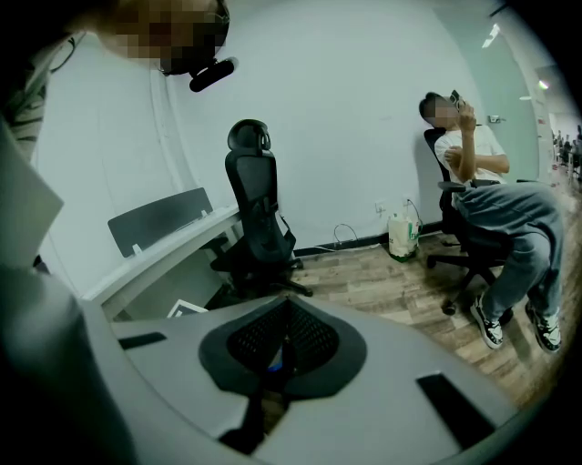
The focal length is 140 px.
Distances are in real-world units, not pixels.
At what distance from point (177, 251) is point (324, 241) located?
120.0 centimetres

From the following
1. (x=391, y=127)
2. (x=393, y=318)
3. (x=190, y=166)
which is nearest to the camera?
(x=393, y=318)

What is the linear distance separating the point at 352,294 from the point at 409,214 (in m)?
0.855

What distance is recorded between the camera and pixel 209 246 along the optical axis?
2.353 feet

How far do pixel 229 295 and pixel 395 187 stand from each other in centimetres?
180.5

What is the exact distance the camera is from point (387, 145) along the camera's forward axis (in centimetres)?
84.8

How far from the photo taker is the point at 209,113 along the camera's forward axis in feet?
3.059

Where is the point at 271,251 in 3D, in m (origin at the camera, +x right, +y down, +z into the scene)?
(-0.110, 0.111, 0.788)

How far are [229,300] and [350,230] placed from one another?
1294 mm

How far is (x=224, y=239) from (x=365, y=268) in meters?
1.043

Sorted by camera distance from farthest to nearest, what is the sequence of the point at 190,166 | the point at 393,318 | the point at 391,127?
the point at 190,166
the point at 391,127
the point at 393,318

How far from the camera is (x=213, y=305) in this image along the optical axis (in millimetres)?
1085

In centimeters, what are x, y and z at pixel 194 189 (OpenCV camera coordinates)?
(-81.1, -35.8, 99.4)

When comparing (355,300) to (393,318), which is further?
(355,300)

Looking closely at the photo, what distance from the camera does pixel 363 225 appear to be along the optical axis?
1.187 meters

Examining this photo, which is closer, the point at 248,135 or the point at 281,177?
the point at 248,135

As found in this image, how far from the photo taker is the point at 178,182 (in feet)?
2.965

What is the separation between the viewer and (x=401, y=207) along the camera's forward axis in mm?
1033

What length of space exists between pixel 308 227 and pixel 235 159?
923 millimetres

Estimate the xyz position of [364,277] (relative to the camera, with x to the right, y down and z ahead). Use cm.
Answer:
(55.1, 34.2, 94.0)

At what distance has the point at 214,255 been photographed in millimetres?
1159

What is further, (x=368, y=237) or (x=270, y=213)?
(x=368, y=237)

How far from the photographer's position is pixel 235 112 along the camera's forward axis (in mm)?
921
